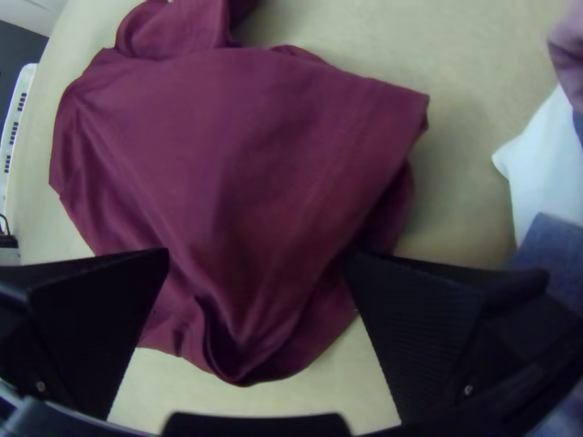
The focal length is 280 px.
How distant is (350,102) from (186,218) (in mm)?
80

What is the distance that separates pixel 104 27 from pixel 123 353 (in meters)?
0.39

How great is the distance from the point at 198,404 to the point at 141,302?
5.88 inches

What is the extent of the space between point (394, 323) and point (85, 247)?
28.7cm

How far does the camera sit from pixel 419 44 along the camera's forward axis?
0.11 meters

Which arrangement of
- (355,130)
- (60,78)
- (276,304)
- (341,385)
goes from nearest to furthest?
(355,130), (276,304), (341,385), (60,78)

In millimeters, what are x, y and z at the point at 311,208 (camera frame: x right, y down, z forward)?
(7, -3, 96)

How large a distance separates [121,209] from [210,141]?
0.09m

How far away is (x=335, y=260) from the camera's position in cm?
10.6

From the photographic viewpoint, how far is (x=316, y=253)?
0.10 meters

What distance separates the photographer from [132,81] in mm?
140

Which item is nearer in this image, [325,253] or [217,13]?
[325,253]

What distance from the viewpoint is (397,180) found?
4.02 inches

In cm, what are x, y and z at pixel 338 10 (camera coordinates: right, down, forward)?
(3.1, -11.7, 12.5)

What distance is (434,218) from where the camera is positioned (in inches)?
4.45

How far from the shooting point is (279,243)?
10.1 centimetres

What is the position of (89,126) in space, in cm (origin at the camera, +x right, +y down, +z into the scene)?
(-15.2, -6.6, 16.1)

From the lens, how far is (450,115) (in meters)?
0.11

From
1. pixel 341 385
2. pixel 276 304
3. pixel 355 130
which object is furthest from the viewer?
pixel 341 385

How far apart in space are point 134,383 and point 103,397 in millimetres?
212

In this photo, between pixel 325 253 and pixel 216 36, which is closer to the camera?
pixel 325 253

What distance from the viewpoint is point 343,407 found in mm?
128

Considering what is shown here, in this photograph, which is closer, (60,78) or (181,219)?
(181,219)
